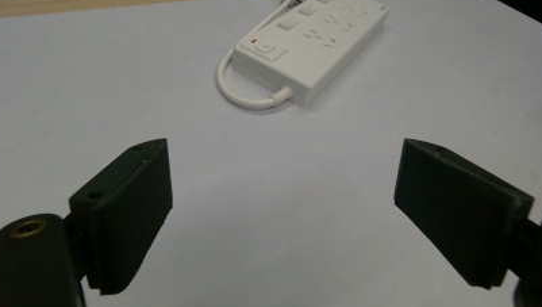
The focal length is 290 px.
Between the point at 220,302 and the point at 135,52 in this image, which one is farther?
the point at 135,52

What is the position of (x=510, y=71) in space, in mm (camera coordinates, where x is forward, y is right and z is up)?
(363, 293, 101)

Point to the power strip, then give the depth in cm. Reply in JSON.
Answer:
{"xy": [316, 45], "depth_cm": 29.0}

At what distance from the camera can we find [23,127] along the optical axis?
21.3 centimetres

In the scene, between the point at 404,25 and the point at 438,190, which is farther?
the point at 404,25

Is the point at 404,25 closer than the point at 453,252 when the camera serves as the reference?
No

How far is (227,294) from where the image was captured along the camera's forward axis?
0.538 ft

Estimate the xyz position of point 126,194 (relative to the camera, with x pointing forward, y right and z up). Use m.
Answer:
(0.074, -0.037, -0.010)

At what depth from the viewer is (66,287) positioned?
49mm

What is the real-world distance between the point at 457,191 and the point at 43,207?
0.717ft

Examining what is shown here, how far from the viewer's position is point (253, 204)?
20.0 centimetres

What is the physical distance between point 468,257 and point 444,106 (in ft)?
0.855

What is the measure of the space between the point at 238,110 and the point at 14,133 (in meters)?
0.168

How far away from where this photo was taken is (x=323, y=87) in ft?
0.915

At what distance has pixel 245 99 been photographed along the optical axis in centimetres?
25.2

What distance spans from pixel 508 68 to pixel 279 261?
38.6 cm

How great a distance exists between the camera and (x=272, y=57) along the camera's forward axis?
0.870 feet

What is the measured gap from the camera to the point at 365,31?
0.321m
